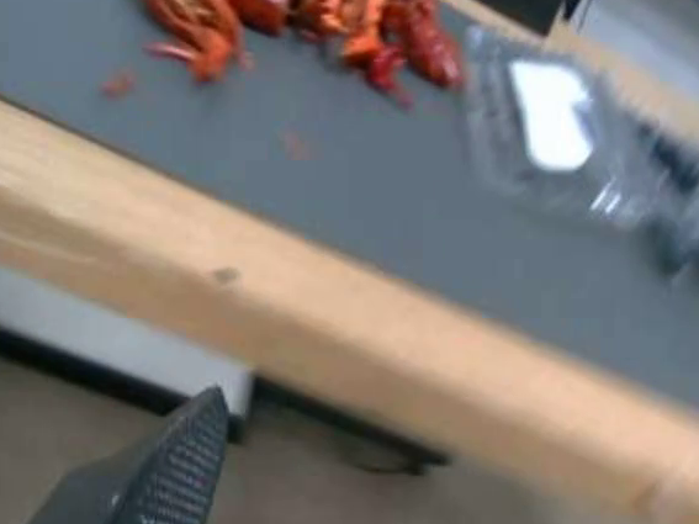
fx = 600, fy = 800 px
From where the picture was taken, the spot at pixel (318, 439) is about 123cm away.
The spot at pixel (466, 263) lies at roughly 25cm from the camera.
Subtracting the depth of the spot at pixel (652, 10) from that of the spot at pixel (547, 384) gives -247cm.
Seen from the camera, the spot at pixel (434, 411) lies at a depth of 21cm.
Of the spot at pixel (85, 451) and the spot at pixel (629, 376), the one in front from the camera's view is the spot at pixel (629, 376).
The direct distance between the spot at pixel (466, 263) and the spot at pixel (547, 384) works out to 6cm.
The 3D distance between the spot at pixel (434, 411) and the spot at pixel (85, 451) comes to 101cm.
